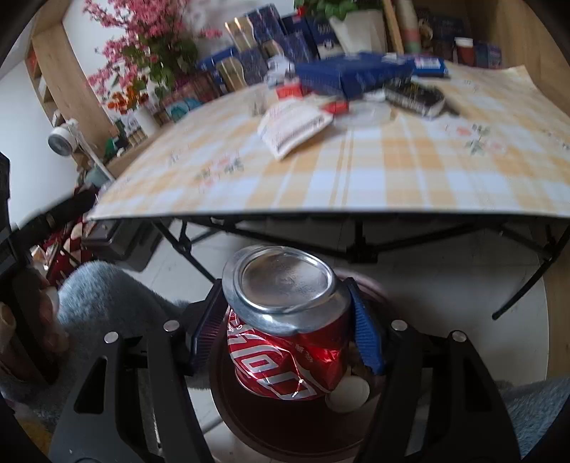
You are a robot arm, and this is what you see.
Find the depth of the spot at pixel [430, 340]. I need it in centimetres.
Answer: 6.6 centimetres
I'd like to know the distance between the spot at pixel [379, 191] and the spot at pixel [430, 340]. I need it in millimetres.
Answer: 99 millimetres
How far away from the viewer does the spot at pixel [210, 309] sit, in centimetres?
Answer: 8.6 centimetres
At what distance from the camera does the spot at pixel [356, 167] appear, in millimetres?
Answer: 159 millimetres
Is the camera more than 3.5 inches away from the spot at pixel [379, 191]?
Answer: yes
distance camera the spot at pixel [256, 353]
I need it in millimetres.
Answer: 85 millimetres
